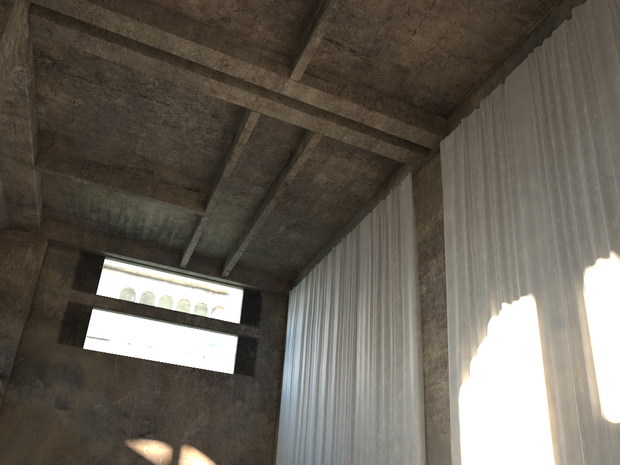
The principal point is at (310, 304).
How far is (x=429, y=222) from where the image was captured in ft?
36.9

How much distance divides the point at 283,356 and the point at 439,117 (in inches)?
386

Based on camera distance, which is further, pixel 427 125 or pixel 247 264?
pixel 247 264

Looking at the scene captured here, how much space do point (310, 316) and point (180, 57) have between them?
27.2 ft

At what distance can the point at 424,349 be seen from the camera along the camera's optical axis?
34.3 feet

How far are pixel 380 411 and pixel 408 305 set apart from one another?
2.31 metres

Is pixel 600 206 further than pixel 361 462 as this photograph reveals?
No

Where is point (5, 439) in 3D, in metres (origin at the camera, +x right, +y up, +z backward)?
(-8.24, -3.64, -14.38)

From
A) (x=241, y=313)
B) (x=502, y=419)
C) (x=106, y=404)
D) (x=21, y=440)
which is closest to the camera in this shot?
(x=502, y=419)

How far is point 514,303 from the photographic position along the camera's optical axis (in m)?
8.12

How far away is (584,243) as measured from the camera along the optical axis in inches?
281

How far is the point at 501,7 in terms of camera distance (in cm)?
902

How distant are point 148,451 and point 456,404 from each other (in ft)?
33.7

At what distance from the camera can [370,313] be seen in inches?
493

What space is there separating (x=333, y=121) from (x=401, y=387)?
565cm

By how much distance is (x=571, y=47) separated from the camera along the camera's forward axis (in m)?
8.15

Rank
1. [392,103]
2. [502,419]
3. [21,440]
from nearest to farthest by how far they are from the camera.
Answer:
[502,419] < [392,103] < [21,440]

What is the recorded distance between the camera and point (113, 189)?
13775mm

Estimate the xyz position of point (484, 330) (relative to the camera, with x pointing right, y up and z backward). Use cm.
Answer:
(284, -43, -868)

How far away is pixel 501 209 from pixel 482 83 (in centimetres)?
321

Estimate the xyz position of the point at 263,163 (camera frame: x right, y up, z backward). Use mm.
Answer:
(-1155, 3522, -13265)

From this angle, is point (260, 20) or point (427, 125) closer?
point (260, 20)

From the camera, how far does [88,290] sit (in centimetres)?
1661
